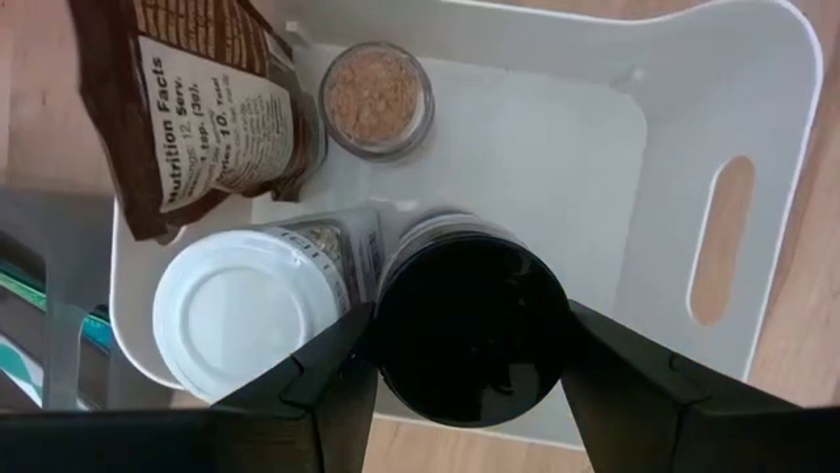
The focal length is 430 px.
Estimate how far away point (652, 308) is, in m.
0.179
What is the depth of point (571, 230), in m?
0.201
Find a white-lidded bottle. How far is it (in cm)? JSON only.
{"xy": [243, 313], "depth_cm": 9.6}
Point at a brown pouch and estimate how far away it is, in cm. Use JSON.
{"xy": [198, 105], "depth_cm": 10.8}
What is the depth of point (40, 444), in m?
0.036
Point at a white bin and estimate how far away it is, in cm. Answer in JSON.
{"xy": [683, 120], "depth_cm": 17.3}
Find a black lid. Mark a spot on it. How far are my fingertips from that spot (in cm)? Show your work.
Where the fingertips would meet: pixel (462, 315), depth: about 11.0 cm
Black lid: pixel (471, 330), depth: about 8.9 cm
Ahead = object depth - fingertip depth = 8.9 - 11.0 = -2.1 cm
Right of the fingertips: about 0.0 cm
Down from the fingertips: about 0.0 cm
Straight-line distance = sqrt(ahead^2 + right^2 + down^2) = sqrt((-2.1)^2 + 0.0^2 + 0.0^2) = 2.1 cm
